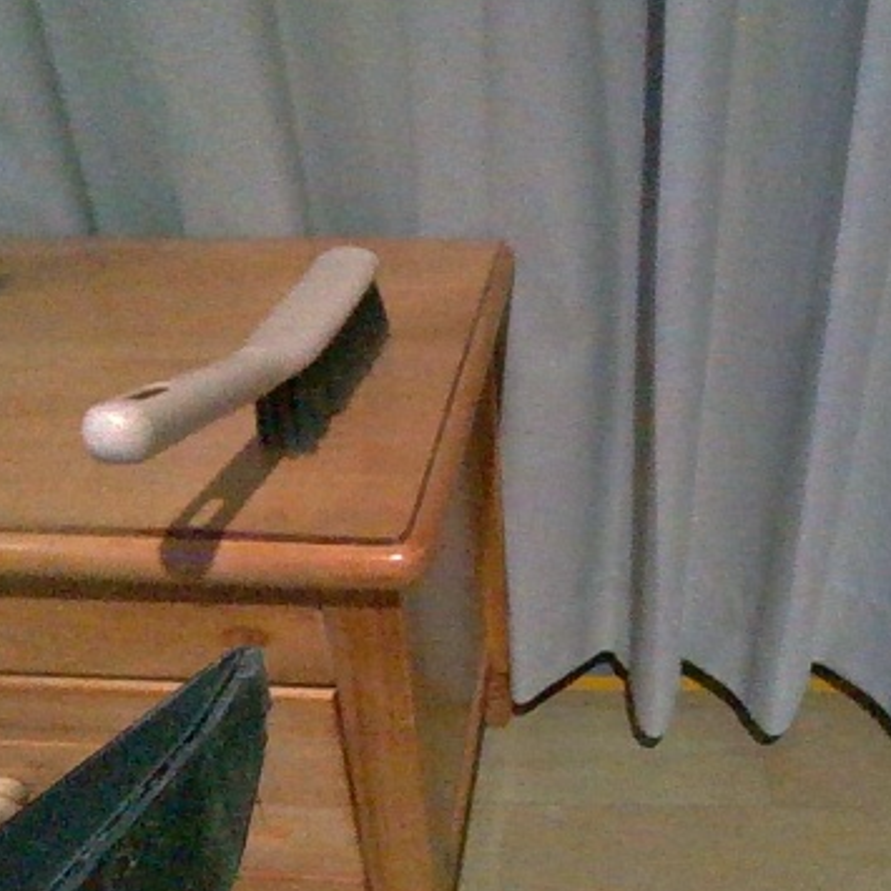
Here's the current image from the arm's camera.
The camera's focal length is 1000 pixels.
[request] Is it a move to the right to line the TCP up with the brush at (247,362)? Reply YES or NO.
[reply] NO
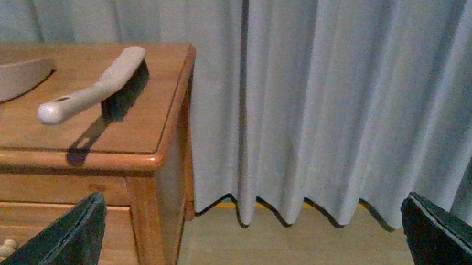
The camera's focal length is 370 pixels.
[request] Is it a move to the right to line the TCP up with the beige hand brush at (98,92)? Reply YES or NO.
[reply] NO
